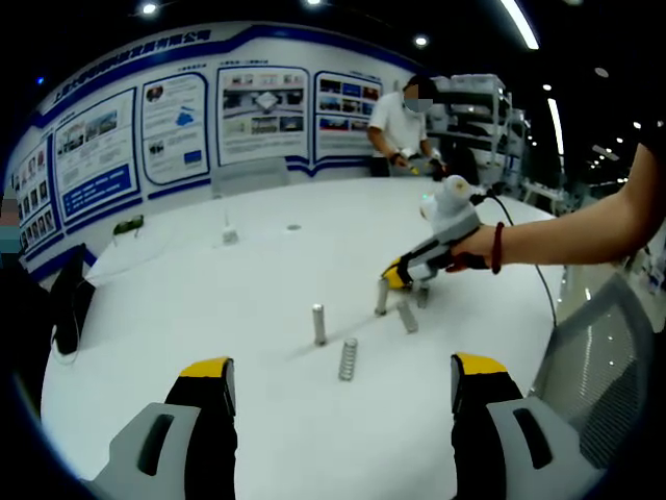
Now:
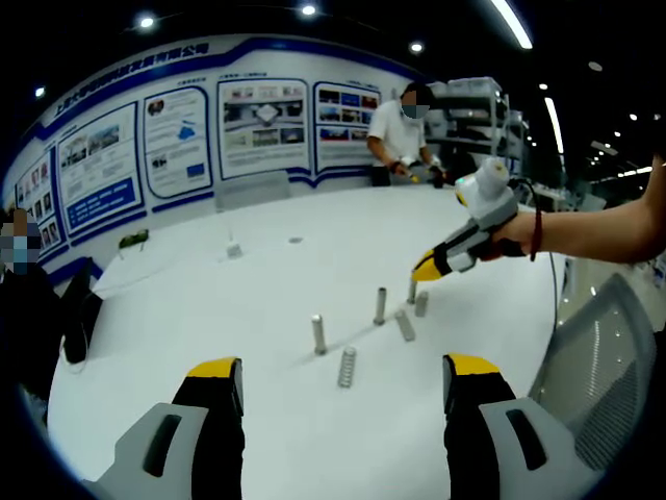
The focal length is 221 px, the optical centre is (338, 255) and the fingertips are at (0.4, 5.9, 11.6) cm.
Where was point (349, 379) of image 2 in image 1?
[350, 372]
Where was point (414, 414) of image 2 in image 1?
[417, 409]
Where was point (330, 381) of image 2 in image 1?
[330, 374]
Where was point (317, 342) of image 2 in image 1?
[318, 332]
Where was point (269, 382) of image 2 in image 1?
[266, 375]
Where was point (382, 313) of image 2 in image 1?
[384, 303]
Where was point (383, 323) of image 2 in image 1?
[385, 313]
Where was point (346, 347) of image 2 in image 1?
[347, 338]
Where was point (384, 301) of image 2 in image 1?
[386, 291]
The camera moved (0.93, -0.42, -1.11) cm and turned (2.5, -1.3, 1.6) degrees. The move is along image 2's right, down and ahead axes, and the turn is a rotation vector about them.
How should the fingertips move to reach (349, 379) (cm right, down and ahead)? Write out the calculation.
Match in image 1: (350, 372)
Lens distortion: large, but it mostly cancels out here
Corrected for the turn = (350, 372) rotated by (-2.5, 1.3, -1.6) degrees = (359, 384)
Parallax in x = 359 − 349 = 10 px
Pixels from centre = 359 − 338 = 21 px
Depth = (focal length × move right − pixels from centre × move ahead) ÷ parallax = (221 × 0.93 − 21 × (-1.11)) ÷ 10 = (205.53 − (-23.31)) ÷ 10 = 228.84 ÷ 10 = 22.9 cm
Right of the camera ≈ 1.3 cm
Down from the camera ≈ 14.5 cm
From the fingertips = (right, down, depth) − fingertips = (1.3, 14.5, 22.9) − (0.4, 5.9, 11.6) = (0.9, 8.6, 11.3) cm
Between the fingers? no
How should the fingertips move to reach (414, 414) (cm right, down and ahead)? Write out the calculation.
Match in image 1: (417, 409)
Lens distortion: too large to triangulate
Depth by eye ≈ 17.4 cm
Right of the camera ≈ 7.8 cm
Down from the camera ≈ 16.3 cm
From the fingertips = (right, down, depth) − fingertips = (7.8, 16.3, 17.4) − (0.4, 5.9, 11.6) = (7.4, 10.4, 5.8) cm
Between the fingers? no
